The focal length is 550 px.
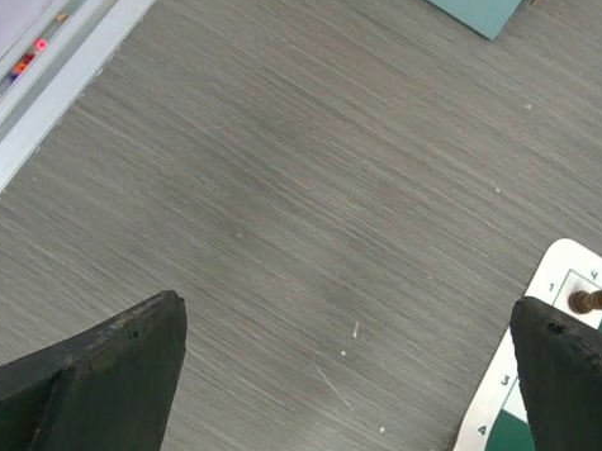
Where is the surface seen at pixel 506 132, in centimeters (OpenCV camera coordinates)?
(15.3, -6.9, 39.6)

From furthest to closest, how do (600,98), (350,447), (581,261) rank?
1. (600,98)
2. (581,261)
3. (350,447)

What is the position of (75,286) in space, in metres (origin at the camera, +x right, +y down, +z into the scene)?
(-0.143, 0.040, 0.363)

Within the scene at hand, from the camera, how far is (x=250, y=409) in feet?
1.153

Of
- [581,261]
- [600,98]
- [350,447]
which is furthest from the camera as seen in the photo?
[600,98]

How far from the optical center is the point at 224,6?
0.407 metres

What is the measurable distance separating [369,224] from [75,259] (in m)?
0.194

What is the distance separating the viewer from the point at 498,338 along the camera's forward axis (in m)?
0.365

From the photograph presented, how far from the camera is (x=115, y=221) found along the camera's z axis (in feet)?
1.222

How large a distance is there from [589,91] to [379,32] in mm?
169

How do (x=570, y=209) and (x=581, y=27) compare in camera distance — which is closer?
(x=570, y=209)

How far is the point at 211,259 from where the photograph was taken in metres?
0.370

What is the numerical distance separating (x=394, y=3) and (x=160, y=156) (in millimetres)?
208

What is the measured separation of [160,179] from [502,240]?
24.1 cm

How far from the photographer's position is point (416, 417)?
0.353m

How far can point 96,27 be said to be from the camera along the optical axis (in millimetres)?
409

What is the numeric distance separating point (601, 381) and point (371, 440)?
0.285m

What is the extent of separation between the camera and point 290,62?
0.400 meters

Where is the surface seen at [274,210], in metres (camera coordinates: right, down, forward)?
(-0.017, -0.010, 0.378)

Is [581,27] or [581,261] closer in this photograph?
[581,261]

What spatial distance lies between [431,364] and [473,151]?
0.512 ft

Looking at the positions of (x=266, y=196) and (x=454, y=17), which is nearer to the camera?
(x=266, y=196)

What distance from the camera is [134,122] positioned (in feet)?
1.268
